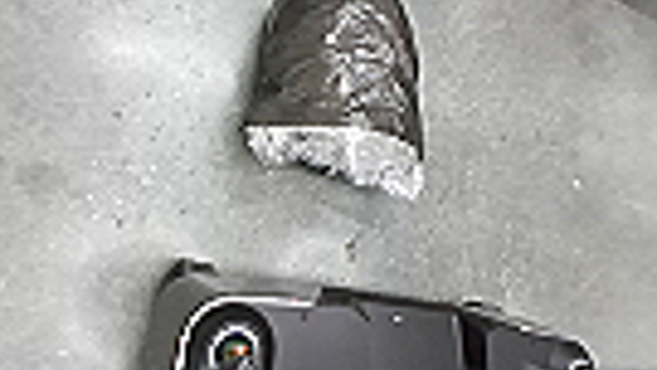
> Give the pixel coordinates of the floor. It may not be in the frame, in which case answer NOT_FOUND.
(80, 99)
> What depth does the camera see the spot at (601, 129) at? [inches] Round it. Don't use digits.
Fifty inches
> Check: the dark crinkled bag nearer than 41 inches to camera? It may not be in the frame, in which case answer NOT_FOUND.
Yep
